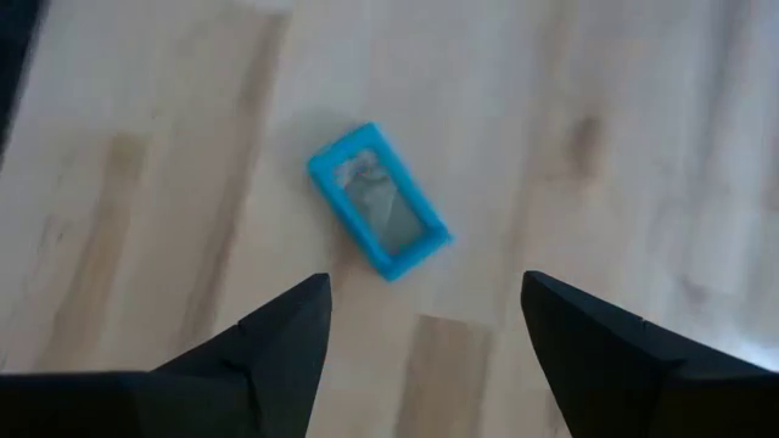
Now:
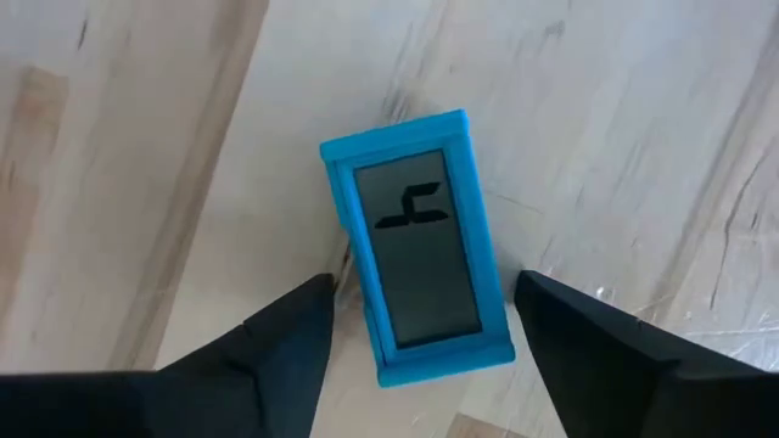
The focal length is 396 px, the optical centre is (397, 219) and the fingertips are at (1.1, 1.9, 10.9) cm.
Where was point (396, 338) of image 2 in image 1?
[385, 252]
